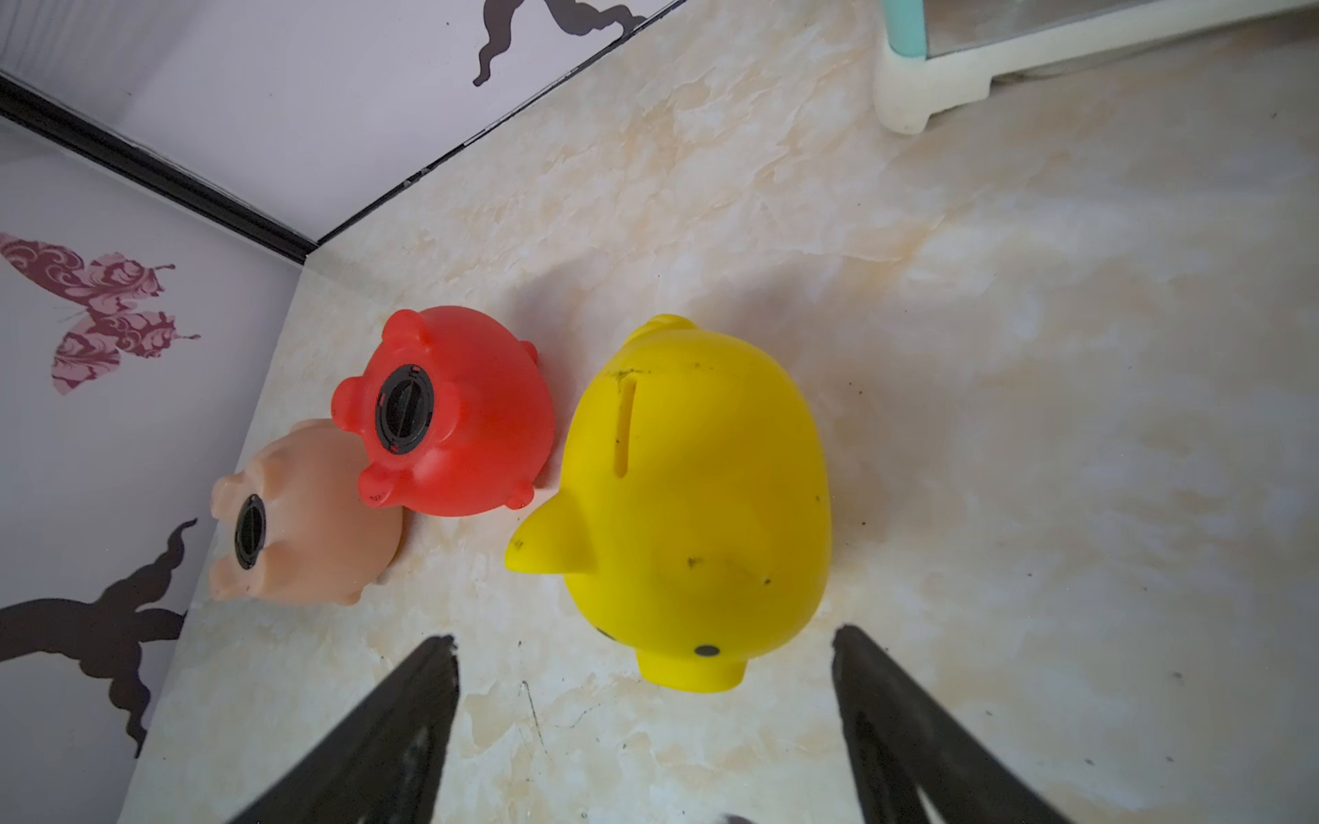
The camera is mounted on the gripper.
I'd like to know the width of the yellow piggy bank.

9.7 centimetres.

